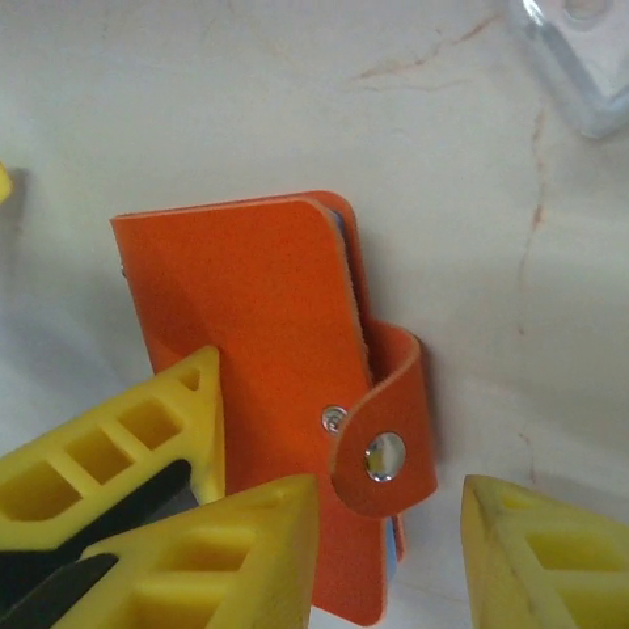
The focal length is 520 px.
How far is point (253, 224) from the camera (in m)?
0.11
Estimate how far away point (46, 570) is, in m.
0.08
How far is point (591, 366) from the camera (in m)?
0.10
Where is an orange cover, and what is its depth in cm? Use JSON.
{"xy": [258, 281], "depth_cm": 11.4}
